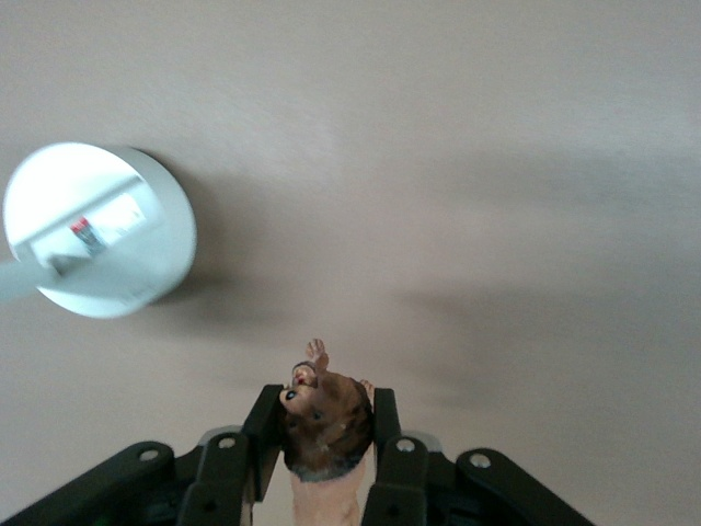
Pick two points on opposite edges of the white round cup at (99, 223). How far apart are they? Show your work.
Physical span ≈ 11.3 cm
Opposite edges: (90, 315), (107, 149)
Apparent span = √((107 - 90)² + (315 - 149)²) = 167 px
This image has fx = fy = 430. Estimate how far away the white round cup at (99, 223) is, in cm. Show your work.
Distance = focal length · physical span / apparent span = 430 · 11.3 / 167 = 29.1 cm
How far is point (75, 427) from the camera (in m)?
0.359
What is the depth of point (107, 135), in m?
0.296
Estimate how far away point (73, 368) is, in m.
0.346
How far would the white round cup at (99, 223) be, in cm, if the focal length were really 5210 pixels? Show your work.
Distance = focal length · physical span / apparent span = 5210 · 11.3 / 167 = 352.5 cm
